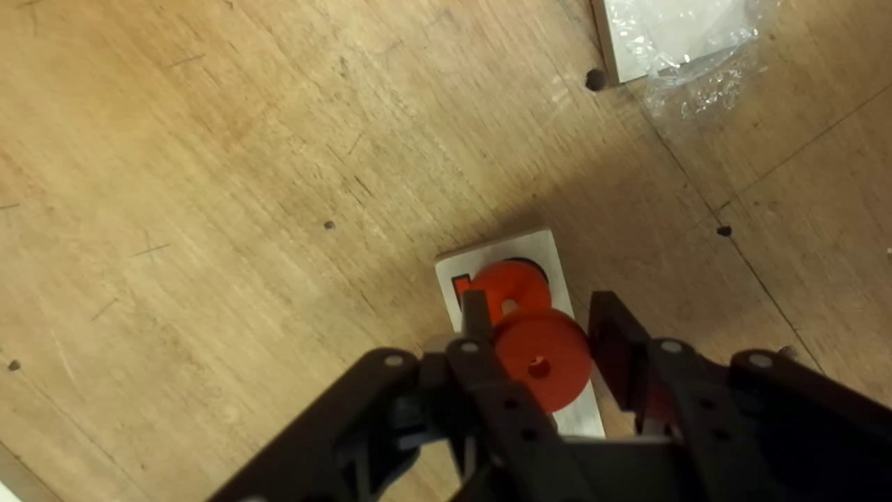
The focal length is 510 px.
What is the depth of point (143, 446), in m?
0.255
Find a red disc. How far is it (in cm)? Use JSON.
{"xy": [540, 337], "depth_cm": 15.7}
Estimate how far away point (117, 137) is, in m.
0.225
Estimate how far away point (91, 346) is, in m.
0.244
